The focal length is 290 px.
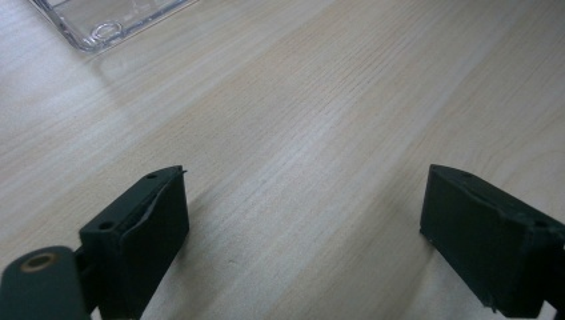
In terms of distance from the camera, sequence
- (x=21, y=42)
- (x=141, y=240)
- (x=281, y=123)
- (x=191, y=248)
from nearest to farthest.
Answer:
(x=141, y=240), (x=191, y=248), (x=281, y=123), (x=21, y=42)

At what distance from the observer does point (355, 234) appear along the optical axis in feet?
0.349

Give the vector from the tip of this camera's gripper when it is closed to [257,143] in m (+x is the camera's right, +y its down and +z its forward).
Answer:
(-0.020, -0.015, 0.012)

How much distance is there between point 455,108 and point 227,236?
118mm

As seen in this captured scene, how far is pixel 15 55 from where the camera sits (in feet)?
0.491

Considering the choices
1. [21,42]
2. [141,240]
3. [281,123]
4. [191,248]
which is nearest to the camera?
[141,240]

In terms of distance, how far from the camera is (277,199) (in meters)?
0.113

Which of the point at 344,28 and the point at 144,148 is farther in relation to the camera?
the point at 344,28

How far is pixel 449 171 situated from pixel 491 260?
0.086 feet

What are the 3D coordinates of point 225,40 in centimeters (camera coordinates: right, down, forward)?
(-3.1, -6.5, 15.6)

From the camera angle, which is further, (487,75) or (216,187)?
(487,75)

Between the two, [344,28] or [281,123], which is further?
[344,28]

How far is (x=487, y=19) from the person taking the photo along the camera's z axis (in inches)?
6.62

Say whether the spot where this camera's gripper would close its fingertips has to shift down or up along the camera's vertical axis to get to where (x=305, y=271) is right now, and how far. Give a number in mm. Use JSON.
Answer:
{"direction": "down", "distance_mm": 31}

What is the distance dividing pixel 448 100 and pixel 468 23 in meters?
0.064

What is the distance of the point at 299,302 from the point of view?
95 mm

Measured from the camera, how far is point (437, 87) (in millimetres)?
142

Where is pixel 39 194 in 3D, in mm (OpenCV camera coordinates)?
(-96, 13, 113)

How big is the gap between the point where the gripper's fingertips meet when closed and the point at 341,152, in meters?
0.021

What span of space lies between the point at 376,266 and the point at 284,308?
0.115 feet

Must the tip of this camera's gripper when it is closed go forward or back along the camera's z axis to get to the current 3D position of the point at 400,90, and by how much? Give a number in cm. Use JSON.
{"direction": "forward", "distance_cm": 2.7}

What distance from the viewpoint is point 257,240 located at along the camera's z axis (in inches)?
4.14

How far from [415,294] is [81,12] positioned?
8.55 inches

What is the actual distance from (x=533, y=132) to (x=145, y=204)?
0.523 feet

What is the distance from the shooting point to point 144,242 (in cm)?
6.7

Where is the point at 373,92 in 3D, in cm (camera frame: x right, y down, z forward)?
(4.4, -3.3, 14.0)

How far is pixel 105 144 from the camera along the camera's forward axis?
0.124 m
